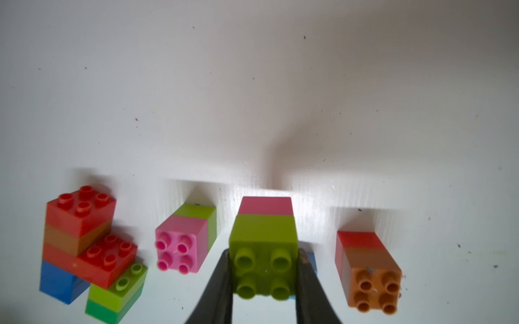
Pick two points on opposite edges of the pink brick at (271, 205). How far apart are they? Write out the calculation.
Physical size ≈ 3.2 cm
Opposite edges: (240, 205), (292, 206)
Apparent size = √((292 - 240)² + (206 - 205)²) = 52 px
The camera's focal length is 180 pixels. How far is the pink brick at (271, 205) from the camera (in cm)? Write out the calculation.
Distance from the camera = focal length · physical size / apparent size = 180 · 3.2 / 52 = 11.1 cm
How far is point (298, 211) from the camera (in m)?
0.156
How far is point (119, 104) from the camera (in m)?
0.146
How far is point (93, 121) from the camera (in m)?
0.151
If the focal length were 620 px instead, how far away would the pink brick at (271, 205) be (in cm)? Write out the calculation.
Distance from the camera = focal length · physical size / apparent size = 620 · 3.2 / 52 = 38.2 cm
